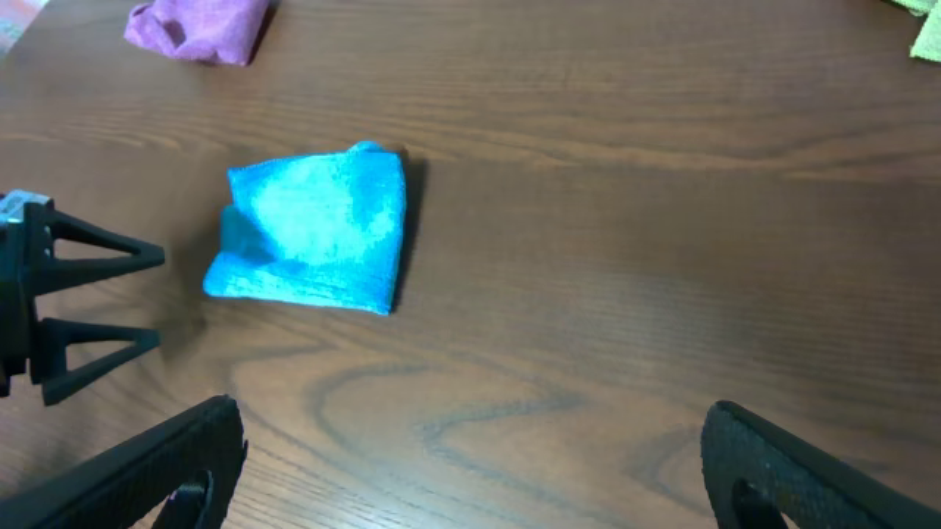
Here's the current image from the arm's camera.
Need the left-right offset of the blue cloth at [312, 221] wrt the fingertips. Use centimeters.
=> left by 12.9
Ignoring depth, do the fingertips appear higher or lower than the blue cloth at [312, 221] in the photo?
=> lower
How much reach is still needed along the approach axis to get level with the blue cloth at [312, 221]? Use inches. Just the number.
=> 11.8
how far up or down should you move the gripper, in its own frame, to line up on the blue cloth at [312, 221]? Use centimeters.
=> down by 6.1
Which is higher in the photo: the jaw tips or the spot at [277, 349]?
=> the spot at [277, 349]
